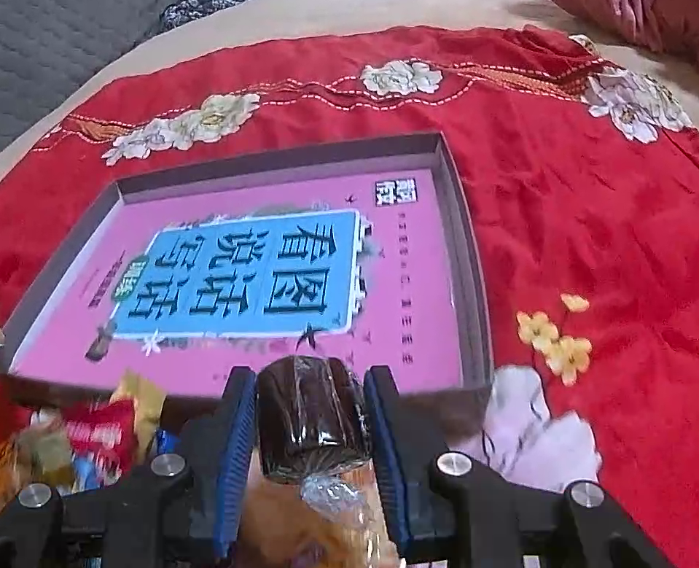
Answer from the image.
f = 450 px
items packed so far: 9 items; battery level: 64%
Query: Estimate the distance from the camera to the spot at (412, 39). [metres]
Result: 0.547
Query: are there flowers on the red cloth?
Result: yes, the red cloth has flowers on it.
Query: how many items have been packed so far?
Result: 9 items have been packed so far.
Query: Looking at this photo, what's the depth of the pink book at pixel (260, 278) in metres?
Result: 0.282
Query: is the dark wrapped cake at pixel (307, 418) further away than 0.18 meters from cam
Result: No
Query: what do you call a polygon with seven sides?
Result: a seven-sided polygon is called a heptagon.
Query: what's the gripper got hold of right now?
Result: a dark brown item in clear plastic wrap
Query: Please determine whether the spot at (146, 215) is closer to the camera than the open box at pixel (468, 263).
Result: No
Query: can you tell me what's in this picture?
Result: a gripper holds a dark item in clear wrapping near a shallow box with a pink, chinese-lettered cover inside, all over a red floral cloth with some colorful wrapped snacks nearby.
